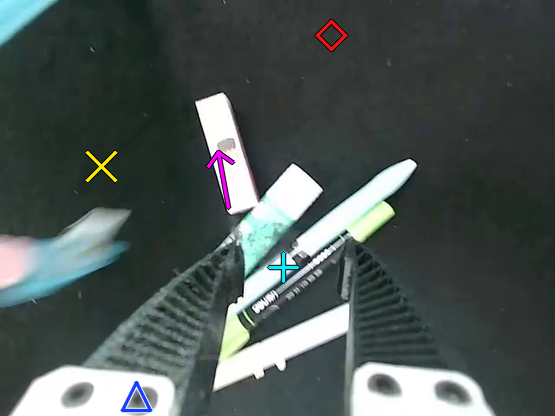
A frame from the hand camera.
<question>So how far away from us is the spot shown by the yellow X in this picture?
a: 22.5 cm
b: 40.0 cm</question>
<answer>a</answer>
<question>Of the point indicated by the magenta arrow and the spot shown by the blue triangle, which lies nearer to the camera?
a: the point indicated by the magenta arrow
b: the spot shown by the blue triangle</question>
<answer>b</answer>
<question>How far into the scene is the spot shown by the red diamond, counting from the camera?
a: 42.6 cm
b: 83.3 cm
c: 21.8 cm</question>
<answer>c</answer>
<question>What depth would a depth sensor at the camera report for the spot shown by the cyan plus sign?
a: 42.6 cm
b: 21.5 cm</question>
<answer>b</answer>
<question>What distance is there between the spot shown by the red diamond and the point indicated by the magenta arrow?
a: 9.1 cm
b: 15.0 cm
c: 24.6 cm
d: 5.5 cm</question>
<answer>a</answer>
